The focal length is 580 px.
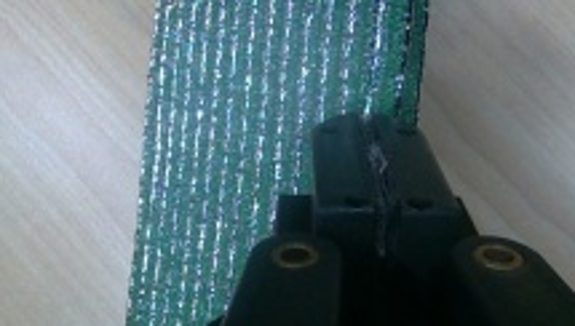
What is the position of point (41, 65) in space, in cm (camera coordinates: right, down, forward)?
(-10.1, -4.0, 24.0)

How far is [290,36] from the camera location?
148 mm

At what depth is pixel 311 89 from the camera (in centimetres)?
14.3

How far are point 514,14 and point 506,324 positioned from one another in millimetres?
191

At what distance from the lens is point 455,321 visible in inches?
2.74

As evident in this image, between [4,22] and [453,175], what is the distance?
0.19 m

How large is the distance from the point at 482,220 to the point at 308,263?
0.545ft

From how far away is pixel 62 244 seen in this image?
0.779ft

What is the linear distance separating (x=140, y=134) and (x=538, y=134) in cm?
15.7

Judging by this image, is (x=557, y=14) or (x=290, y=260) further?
(x=557, y=14)

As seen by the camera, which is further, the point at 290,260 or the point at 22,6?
the point at 22,6

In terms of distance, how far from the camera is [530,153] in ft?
0.73

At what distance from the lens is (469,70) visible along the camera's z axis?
0.22 metres

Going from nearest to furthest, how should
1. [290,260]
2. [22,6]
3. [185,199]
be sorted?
[290,260], [185,199], [22,6]

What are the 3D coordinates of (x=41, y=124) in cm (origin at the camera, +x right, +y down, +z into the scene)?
(-10.0, -1.6, 24.0)

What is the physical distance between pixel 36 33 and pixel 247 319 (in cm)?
21.6

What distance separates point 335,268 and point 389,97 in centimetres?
5.9

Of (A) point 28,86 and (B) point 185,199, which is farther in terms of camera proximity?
(A) point 28,86

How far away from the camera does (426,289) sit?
0.08 m

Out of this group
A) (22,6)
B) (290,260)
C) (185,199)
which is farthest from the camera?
(22,6)

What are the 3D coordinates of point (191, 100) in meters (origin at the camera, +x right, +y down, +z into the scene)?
(-0.028, -0.019, 0.171)

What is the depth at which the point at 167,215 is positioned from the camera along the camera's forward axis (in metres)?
0.18

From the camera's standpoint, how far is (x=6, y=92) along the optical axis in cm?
24.2
